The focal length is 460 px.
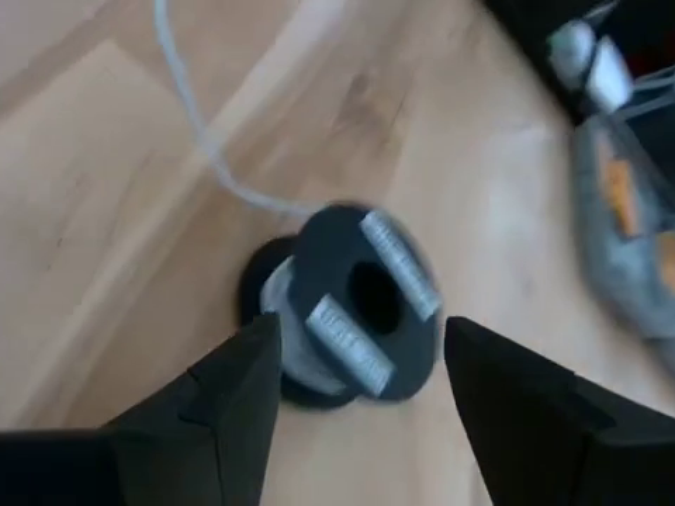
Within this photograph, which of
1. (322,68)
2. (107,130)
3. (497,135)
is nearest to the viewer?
(107,130)

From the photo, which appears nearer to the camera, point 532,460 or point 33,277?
point 532,460

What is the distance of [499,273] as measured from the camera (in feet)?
0.932

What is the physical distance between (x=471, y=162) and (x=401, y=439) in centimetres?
19.3

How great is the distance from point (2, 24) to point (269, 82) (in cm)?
9.7

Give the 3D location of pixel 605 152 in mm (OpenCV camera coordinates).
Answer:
(266, -100, 459)

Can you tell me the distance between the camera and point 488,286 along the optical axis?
27.0cm

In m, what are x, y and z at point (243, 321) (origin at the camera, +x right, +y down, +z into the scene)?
(-0.032, 0.023, 0.152)

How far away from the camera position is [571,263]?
0.370 m

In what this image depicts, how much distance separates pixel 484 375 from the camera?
83 mm

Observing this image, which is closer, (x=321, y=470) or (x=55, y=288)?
(x=55, y=288)

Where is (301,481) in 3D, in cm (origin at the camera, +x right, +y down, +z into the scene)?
(-1.2, 7.5, 14.9)

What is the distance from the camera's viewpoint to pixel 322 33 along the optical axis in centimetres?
23.7

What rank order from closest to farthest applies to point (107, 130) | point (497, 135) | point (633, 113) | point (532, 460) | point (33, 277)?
point (532, 460) < point (33, 277) < point (107, 130) < point (497, 135) < point (633, 113)

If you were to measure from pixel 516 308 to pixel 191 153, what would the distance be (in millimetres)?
216

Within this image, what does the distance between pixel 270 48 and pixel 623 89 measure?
5.636 feet

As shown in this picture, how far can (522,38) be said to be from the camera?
0.443 m

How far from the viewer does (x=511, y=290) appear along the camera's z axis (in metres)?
0.287

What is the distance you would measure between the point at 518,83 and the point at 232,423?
435mm

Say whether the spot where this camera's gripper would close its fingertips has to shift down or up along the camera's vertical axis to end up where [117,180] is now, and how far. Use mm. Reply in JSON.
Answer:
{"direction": "up", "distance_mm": 42}

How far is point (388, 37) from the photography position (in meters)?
0.283

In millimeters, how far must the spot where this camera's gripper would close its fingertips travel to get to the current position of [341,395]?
67

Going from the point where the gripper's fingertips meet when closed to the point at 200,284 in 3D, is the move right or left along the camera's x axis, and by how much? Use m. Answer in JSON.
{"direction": "left", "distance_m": 0.052}

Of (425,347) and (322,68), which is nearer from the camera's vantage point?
(425,347)

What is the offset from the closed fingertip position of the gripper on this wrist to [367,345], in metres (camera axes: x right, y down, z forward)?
(0.002, 0.009, 0.031)

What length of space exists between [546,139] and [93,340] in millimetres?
415

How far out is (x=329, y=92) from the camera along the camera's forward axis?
22.6cm
